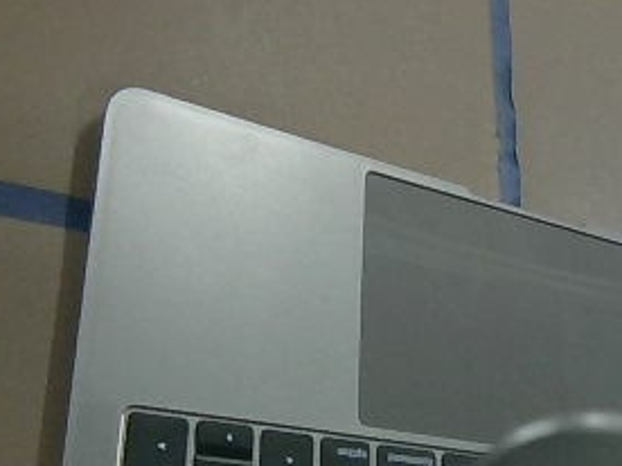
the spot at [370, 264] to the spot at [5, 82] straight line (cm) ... 11.8
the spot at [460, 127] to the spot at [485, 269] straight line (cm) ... 5.7
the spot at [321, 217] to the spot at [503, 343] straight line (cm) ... 7.7
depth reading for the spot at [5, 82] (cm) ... 30.7
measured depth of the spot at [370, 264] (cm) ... 33.5
